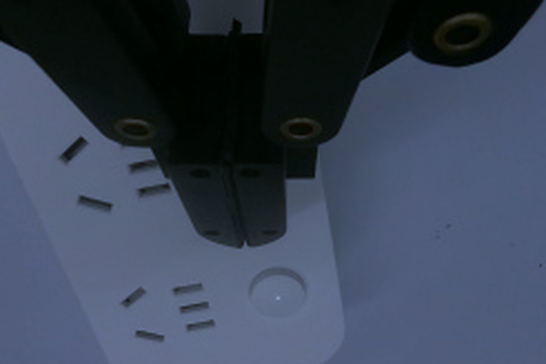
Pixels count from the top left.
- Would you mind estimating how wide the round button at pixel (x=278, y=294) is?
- Around 0.015 metres across.
